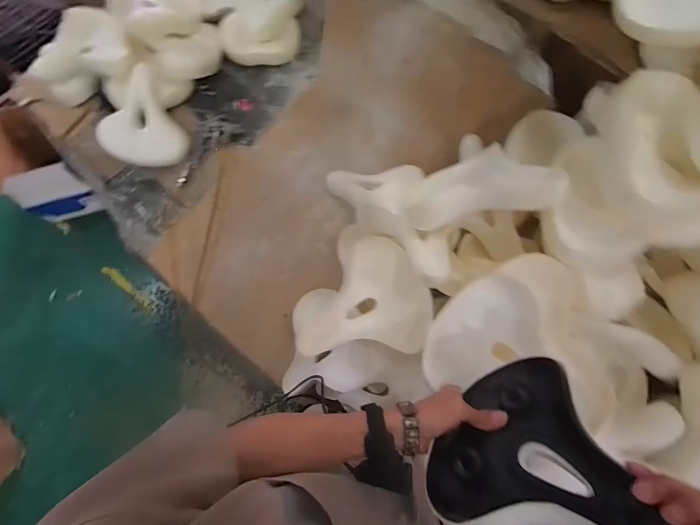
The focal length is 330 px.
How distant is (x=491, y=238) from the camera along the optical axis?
710mm

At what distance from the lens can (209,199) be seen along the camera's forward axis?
2.986 ft

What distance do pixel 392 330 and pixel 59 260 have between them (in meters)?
1.967

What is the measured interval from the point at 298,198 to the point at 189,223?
12.08 inches

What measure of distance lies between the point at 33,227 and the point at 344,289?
6.519 ft

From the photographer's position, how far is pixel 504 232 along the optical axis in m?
0.691

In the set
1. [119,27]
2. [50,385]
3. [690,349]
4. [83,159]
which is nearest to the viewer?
[690,349]

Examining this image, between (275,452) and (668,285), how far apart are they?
818 mm

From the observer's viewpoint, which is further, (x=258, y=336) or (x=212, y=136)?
(x=212, y=136)

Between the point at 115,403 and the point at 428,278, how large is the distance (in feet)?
5.638

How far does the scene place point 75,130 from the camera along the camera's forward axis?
3.290 feet

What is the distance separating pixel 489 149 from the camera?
642mm

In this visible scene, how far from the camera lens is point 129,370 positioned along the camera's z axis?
1.622 m

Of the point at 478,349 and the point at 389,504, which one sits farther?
the point at 478,349

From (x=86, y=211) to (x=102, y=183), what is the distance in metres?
1.106

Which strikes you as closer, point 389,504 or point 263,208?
point 389,504

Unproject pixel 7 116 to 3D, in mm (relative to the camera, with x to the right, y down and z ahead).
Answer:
(-1712, -729, 1666)

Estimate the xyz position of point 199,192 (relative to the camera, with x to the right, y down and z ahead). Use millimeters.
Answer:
(-414, -194, 919)

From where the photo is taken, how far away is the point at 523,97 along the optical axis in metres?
0.732

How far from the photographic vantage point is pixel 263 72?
1.030m

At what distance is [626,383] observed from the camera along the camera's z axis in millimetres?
727

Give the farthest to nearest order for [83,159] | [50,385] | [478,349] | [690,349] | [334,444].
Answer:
[50,385] > [83,159] > [690,349] > [478,349] > [334,444]

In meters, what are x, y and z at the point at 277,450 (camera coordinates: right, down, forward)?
(-0.089, 0.229, 0.408)
